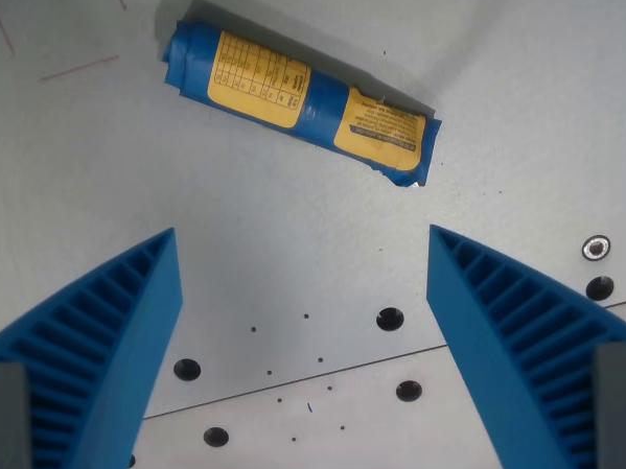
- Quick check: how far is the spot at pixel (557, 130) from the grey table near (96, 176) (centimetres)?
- 26.3 cm
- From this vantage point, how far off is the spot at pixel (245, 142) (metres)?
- 0.357 m
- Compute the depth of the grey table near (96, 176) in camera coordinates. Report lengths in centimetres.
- 36.1 cm
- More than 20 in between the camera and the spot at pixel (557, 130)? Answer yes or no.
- no
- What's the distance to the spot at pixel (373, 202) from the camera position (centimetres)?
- 37.5 cm
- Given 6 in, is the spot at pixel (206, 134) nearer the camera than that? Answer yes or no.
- no
